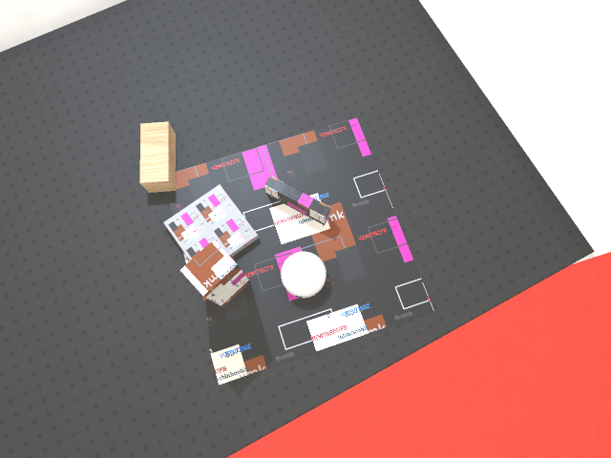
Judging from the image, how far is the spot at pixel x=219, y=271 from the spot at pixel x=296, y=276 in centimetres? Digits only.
18.6

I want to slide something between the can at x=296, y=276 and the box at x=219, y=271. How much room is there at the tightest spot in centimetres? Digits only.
6.0

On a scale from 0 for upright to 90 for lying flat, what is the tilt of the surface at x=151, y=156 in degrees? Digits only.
90

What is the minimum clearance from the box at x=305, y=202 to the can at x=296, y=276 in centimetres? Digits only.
6.7

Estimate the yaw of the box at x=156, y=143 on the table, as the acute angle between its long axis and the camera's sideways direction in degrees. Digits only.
85

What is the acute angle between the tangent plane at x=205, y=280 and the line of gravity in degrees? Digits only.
90

